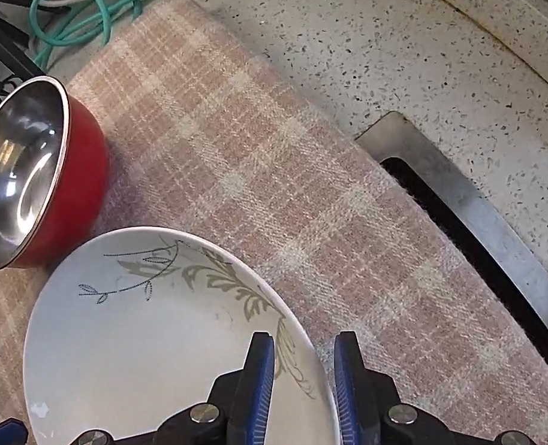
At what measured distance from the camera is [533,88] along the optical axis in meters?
0.180

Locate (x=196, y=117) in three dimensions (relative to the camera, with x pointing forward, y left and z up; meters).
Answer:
(0.201, 0.044, 0.059)

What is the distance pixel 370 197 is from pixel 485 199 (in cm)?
7.1

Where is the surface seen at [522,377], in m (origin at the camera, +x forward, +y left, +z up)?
(0.127, -0.110, -0.068)

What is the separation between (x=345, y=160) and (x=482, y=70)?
0.119 m

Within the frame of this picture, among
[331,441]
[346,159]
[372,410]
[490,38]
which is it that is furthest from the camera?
[490,38]

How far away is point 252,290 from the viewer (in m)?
0.148

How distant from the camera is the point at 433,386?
140 mm

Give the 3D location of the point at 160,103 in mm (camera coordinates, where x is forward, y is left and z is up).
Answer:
(210, 69, 73)

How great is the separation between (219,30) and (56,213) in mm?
143

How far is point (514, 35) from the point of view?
6.90 inches

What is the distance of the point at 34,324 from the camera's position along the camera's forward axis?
6.68 inches

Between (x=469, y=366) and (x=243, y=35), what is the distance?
0.820 ft

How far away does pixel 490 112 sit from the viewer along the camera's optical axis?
0.186 meters

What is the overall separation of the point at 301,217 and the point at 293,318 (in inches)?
2.14

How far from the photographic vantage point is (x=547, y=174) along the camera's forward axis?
0.170m

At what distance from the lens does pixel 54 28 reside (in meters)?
0.330

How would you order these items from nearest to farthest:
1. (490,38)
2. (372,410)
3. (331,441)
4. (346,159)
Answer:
1. (372,410)
2. (331,441)
3. (346,159)
4. (490,38)

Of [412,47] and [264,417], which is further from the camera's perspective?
[412,47]

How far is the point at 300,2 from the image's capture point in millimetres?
238

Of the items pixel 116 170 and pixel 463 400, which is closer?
pixel 463 400

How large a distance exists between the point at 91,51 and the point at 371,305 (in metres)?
0.324

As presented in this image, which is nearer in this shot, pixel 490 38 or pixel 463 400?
pixel 463 400
